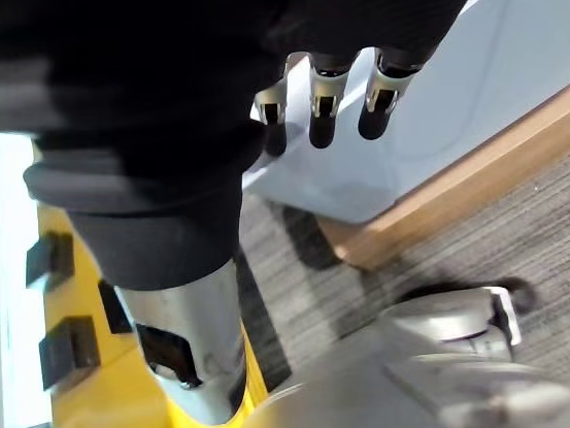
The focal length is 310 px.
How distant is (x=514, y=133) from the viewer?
1.155 feet

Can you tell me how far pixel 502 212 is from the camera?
49.8 cm

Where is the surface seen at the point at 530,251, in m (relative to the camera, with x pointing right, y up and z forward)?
(0.360, -0.055, 0.473)

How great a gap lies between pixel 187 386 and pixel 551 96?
17.23 inches

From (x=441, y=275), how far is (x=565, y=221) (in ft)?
0.600

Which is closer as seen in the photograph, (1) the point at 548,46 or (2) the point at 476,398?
(2) the point at 476,398

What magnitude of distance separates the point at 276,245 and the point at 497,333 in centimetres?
39.4

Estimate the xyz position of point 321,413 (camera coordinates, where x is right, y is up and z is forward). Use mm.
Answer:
(18, -99, 159)

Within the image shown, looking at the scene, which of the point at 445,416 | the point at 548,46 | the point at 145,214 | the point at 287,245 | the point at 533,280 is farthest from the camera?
the point at 287,245

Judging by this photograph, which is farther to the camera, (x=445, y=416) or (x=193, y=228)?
(x=445, y=416)

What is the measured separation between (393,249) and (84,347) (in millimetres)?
588

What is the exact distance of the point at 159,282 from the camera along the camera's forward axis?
61mm

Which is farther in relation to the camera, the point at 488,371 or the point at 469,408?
the point at 488,371

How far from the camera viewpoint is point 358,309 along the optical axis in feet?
1.846

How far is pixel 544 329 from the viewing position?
447mm

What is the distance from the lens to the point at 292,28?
60 millimetres

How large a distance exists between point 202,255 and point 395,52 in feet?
0.251

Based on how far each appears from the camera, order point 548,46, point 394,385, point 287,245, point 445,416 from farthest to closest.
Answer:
point 287,245 → point 548,46 → point 394,385 → point 445,416

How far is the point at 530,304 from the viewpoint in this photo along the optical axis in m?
0.459

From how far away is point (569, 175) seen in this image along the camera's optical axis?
474mm

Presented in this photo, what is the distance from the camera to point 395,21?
2.68 inches

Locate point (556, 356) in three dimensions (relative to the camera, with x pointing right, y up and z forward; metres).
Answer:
(0.368, -0.193, 0.435)

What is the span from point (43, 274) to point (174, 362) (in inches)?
29.90
